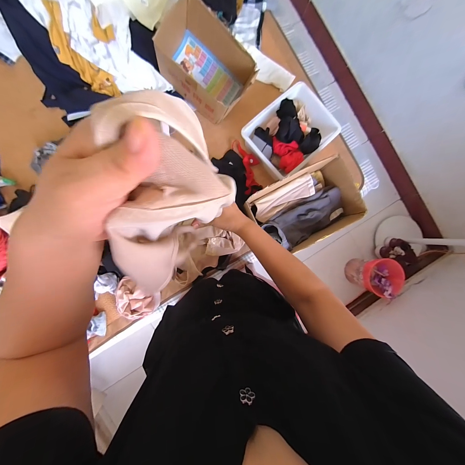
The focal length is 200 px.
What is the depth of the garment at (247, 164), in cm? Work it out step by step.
Endpoints: (237, 140), (253, 193)
Actual span ≈ 24.8 cm
Span in pixels = √((253 - 237)² + (193 - 140)²) = 55 px
Depth = focal length · actual span / span in pixels = 200 · 24.8 / 55 = 90.2 cm
